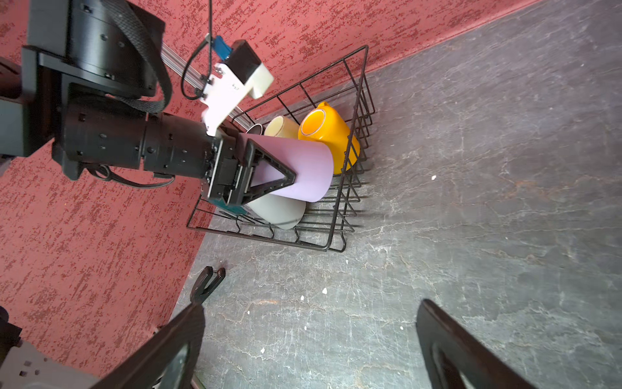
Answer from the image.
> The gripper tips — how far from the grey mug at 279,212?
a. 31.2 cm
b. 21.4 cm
a. 31.2 cm
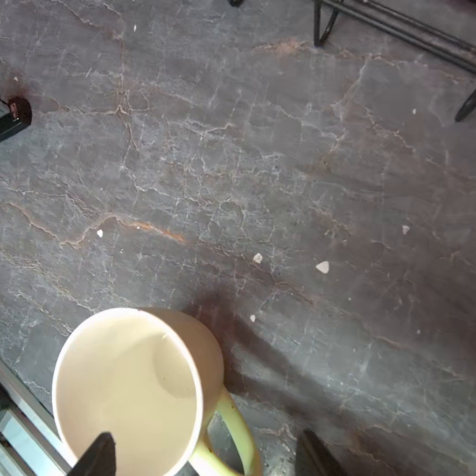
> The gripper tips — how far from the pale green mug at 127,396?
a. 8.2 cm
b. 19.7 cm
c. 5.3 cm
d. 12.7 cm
d. 12.7 cm
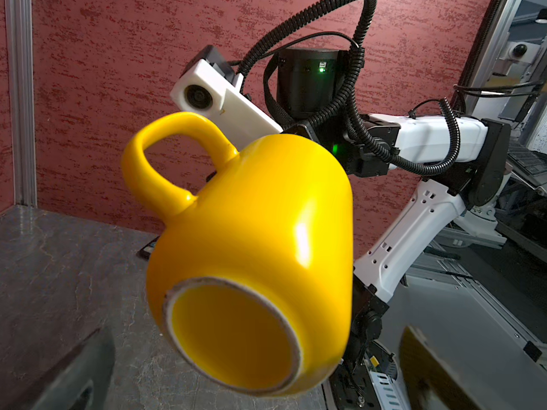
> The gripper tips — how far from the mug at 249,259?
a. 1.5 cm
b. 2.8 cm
b. 2.8 cm
